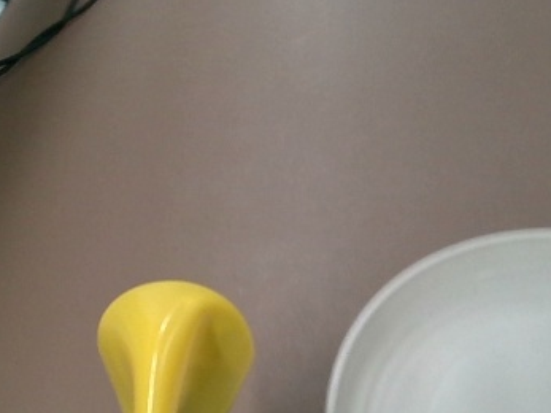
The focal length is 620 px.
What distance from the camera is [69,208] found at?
40.7 centimetres

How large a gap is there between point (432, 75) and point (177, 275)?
0.743 feet

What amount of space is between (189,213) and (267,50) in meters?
0.176

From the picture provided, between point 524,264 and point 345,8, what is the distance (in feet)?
0.958

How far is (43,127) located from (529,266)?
0.361m

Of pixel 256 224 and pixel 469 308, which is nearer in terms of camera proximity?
pixel 469 308

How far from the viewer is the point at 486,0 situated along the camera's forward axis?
19.43 inches

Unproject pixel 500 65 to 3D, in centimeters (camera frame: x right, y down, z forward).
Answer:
(14.9, -9.3, 43.6)

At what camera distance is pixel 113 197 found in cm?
40.7

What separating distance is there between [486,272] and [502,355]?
0.040 meters

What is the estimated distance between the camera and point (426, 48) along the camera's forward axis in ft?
1.519

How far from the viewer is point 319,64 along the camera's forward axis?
47.2 centimetres

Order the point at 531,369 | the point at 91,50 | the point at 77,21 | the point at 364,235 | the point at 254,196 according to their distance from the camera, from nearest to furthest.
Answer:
the point at 531,369 < the point at 364,235 < the point at 254,196 < the point at 91,50 < the point at 77,21

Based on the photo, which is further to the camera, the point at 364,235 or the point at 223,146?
the point at 223,146

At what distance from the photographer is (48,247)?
0.384 m

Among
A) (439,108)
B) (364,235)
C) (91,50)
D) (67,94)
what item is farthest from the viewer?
(91,50)

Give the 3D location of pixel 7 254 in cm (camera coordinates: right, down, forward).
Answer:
(-17.6, 3.2, 38.5)

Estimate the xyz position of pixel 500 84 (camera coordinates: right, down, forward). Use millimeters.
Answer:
(145, -78, 423)

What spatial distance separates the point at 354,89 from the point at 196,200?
0.141m

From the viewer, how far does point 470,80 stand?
16.95 inches

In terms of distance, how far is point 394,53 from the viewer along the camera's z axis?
0.467 metres

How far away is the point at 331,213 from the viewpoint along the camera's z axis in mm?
369
